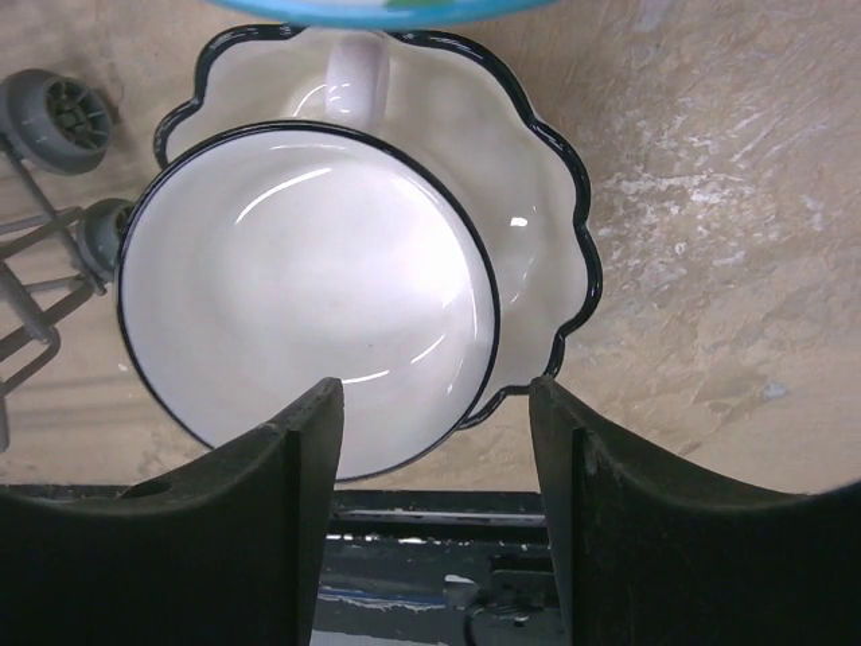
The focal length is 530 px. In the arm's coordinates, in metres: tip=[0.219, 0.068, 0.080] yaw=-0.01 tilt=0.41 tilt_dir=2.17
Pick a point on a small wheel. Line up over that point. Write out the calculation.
Small wheel: pixel (55, 121)
Where the gripper would land: (441, 371)
Error right in the picture: about -0.145 m
Error up in the picture: about 0.059 m
Picture right, in the arm's axes = (cos(yaw), sin(yaw)) = (cos(-0.01), sin(-0.01)) = (1.000, -0.010)
Picture up, in the arm's axes = (-sin(yaw), cos(yaw)) = (0.010, 1.000)
Move = error right * picture right + error up * picture up = -0.145 * (1.000, -0.010) + 0.059 * (0.010, 1.000) = (-0.144, 0.060) m
Target = tip + move = (0.219, 0.068) + (-0.144, 0.060) = (0.075, 0.128) m
Distance to move = sqrt((-0.144)^2 + 0.060^2) = 0.156 m
Already lined up (within 0.02 m)? 0.156 >= 0.02, so no
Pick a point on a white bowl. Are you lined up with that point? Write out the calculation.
White bowl: pixel (293, 255)
Where the gripper would land: (441, 371)
Error right in the picture: about -0.045 m
Error up in the picture: about 0.030 m
Picture right, in the arm's axes = (cos(yaw), sin(yaw)) = (cos(-0.01), sin(-0.01)) = (1.000, -0.010)
Picture up, in the arm's axes = (-sin(yaw), cos(yaw)) = (0.010, 1.000)
Move = error right * picture right + error up * picture up = -0.045 * (1.000, -0.010) + 0.030 * (0.010, 1.000) = (-0.045, 0.030) m
Target = tip + move = (0.219, 0.068) + (-0.045, 0.030) = (0.174, 0.098) m
Distance to move = sqrt((-0.045)^2 + 0.030^2) = 0.054 m
Lined up (within 0.02 m)? 0.054 >= 0.02, so no
